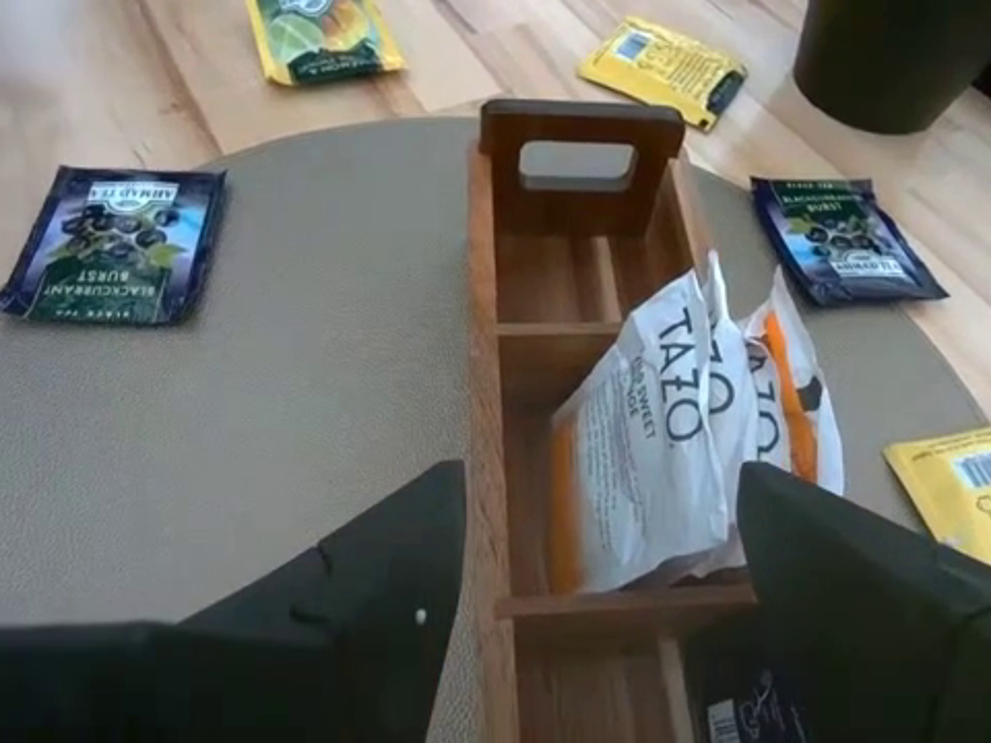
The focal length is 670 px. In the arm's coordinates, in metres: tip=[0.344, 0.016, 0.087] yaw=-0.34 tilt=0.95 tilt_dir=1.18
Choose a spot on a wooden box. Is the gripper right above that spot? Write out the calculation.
Wooden box: at (583, 240)
Spot straight below the gripper: (578, 583)
Error right in the picture ≈ 0.009 m
Error up in the picture ≈ 0.148 m
Picture right, in the arm's axes = (cos(yaw), sin(yaw)) = (cos(-0.34), sin(-0.34)) = (0.943, -0.333)
Picture up, in the arm's axes = (-sin(yaw), cos(yaw)) = (0.333, 0.943)
Move = error right × picture right + error up × picture up = 0.009 × (0.943, -0.333) + 0.148 × (0.333, 0.943) = (0.058, 0.137) m
Target = tip + move = (0.344, 0.016) + (0.058, 0.137) = (0.402, 0.153) m
Distance to move = √(0.058² + 0.137²) = 0.149 m
Lined up (within 0.02 m)? 0.149 ≥ 0.02, so no
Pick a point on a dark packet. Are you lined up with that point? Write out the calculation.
Dark packet: at (110, 269)
Spot straight below the gripper: (578, 583)
Error right in the picture ≈ -0.163 m
Error up in the picture ≈ 0.118 m
Picture right, in the arm's axes = (cos(yaw), sin(yaw)) = (cos(-0.34), sin(-0.34)) = (0.943, -0.333)
Picture up, in the arm's axes = (-sin(yaw), cos(yaw)) = (0.333, 0.943)
Move = error right × picture right + error up × picture up = -0.163 × (0.943, -0.333) + 0.118 × (0.333, 0.943) = (-0.114, 0.166) m
Target = tip + move = (0.344, 0.016) + (-0.114, 0.166) = (0.230, 0.182) m
Distance to move = √((-0.114)² + 0.166²) = 0.201 m
Lined up (within 0.02 m)? 0.201 ≥ 0.02, so no
